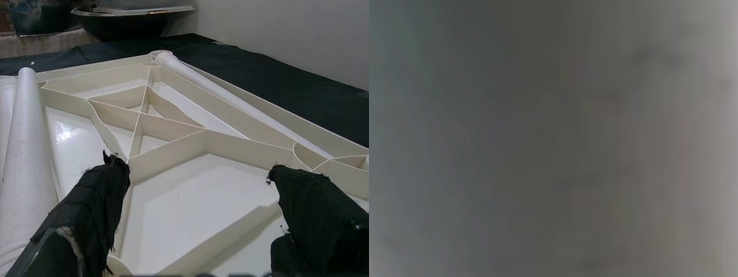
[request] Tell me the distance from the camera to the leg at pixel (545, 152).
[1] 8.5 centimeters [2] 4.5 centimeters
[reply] 2
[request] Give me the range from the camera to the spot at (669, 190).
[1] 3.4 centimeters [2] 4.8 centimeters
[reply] 2
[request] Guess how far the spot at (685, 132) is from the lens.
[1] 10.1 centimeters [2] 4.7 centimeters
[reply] 2
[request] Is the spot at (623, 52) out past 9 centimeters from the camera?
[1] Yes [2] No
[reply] 2
